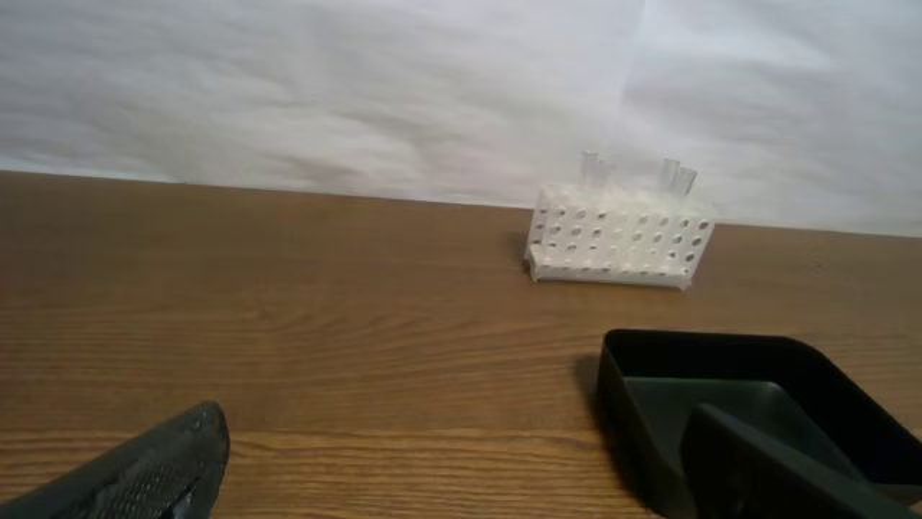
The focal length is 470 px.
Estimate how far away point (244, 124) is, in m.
0.57
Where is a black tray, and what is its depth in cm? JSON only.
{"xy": [764, 376], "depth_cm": 38.6}
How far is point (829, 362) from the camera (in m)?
0.36
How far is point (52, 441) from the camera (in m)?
0.28
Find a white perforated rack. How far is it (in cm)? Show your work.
Location: (612, 235)
Edge pixels: (533, 214), (712, 226)
Span in pixels = √((712 - 533)² + (226 - 214)²) = 179 px
Real span ≈ 18.6 cm
Depth = focal length × real span / span in pixels = 470 × 18.6 / 179 = 48.8 cm
